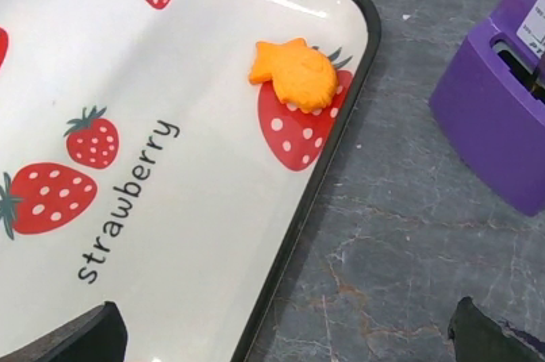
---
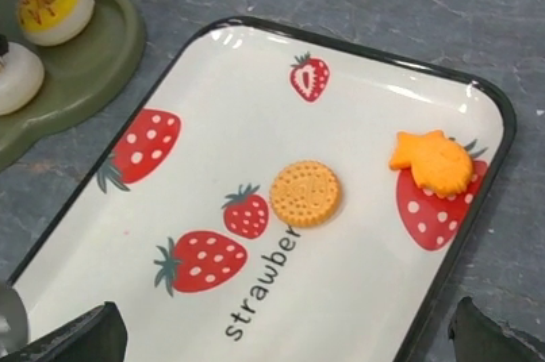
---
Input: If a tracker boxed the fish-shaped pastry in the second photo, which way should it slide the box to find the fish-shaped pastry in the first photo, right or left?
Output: left
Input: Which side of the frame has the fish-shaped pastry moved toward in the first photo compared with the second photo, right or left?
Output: left
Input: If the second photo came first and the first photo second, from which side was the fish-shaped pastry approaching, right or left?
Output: right
